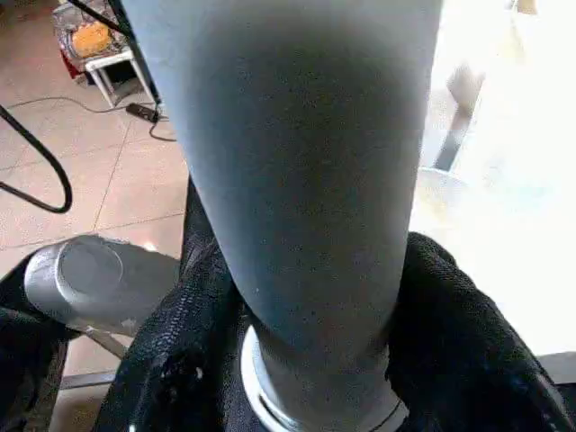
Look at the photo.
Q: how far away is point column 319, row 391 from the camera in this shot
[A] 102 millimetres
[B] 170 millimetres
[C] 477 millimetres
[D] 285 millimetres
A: A
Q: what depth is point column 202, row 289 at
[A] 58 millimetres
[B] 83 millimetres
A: B
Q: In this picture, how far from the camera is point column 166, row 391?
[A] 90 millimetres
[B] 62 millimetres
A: B
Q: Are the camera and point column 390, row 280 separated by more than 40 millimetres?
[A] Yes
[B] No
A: A
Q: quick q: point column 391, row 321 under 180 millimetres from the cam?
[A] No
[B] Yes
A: B
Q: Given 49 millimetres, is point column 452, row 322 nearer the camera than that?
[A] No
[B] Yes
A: A
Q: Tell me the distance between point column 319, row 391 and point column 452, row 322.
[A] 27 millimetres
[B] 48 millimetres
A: B
